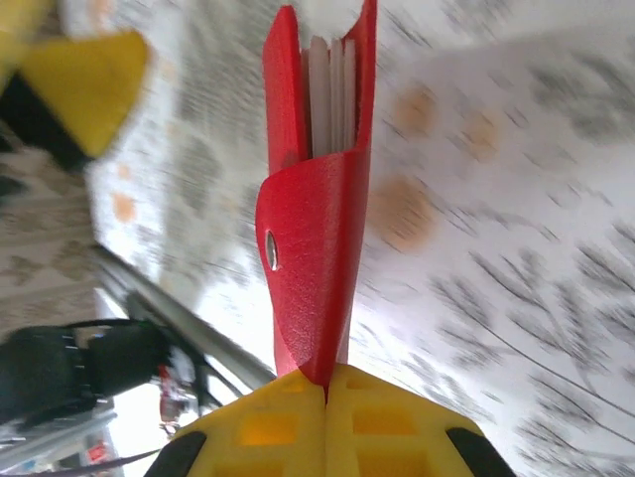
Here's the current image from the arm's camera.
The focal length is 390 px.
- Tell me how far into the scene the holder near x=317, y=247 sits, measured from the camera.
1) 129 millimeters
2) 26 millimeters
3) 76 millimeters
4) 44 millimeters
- 3
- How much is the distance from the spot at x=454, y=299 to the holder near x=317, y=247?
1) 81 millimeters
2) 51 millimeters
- 1
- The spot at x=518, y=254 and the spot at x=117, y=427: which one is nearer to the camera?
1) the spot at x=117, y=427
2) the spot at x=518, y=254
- 2
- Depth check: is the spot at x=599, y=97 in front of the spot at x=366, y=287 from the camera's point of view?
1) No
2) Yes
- 2
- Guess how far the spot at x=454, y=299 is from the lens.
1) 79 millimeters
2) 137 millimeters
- 2
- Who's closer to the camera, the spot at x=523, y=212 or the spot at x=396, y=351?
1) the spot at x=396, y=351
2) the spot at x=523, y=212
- 2
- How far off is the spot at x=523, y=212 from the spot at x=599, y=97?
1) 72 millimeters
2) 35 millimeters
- 2
